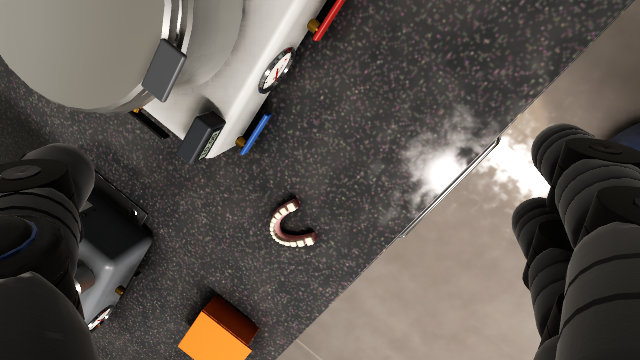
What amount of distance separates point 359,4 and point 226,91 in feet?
0.516

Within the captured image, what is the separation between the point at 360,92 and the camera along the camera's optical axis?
0.434 m

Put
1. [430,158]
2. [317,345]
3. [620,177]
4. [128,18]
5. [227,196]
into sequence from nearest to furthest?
[620,177]
[128,18]
[430,158]
[227,196]
[317,345]

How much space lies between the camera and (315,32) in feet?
1.324

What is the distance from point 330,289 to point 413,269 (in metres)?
0.991

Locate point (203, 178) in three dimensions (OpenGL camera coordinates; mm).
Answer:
(-152, 2, -534)

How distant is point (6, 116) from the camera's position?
60.5cm

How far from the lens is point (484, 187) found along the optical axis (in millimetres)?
1282

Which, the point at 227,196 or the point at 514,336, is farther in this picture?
the point at 514,336

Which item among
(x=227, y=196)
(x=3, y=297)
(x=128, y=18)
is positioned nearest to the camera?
(x=3, y=297)

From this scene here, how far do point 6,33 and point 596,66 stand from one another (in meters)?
1.257

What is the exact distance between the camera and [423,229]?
1.392 metres

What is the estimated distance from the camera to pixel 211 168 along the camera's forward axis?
0.525m

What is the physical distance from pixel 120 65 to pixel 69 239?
22.6 cm

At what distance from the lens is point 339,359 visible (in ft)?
5.583

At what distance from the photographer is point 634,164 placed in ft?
0.368

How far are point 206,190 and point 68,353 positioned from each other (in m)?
0.486

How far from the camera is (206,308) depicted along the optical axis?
1.872 ft

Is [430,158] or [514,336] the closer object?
[430,158]

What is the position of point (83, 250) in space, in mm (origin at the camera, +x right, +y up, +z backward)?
(-300, -89, -519)

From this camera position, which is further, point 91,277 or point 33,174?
point 91,277

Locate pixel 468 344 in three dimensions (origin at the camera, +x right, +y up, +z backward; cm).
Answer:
(54.1, -60.0, -149.1)

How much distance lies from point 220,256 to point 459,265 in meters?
1.046
